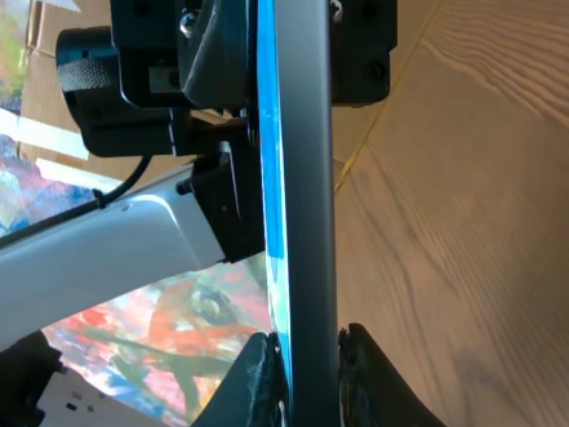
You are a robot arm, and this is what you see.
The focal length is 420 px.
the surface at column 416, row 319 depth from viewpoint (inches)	18.8
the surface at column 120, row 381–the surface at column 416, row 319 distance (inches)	38.2
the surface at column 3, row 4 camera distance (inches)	26.2
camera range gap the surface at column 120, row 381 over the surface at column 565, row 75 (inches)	31.0
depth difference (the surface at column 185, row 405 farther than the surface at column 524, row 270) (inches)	34.3
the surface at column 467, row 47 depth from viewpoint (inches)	21.6
